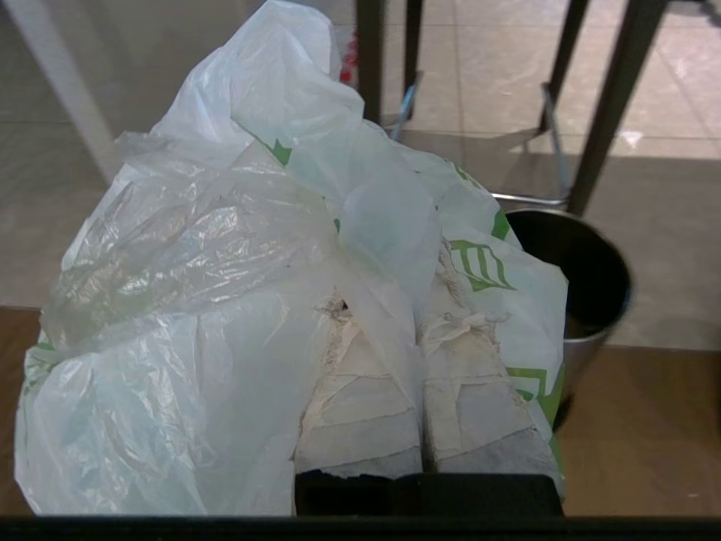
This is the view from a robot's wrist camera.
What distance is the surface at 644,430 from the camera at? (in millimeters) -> about 753 millimeters
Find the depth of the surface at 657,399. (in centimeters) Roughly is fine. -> about 79 centimeters
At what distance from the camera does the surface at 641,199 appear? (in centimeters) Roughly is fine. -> about 108 centimeters
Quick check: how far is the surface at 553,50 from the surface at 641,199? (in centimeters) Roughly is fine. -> about 69 centimeters
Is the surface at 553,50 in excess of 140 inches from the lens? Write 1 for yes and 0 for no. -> 0
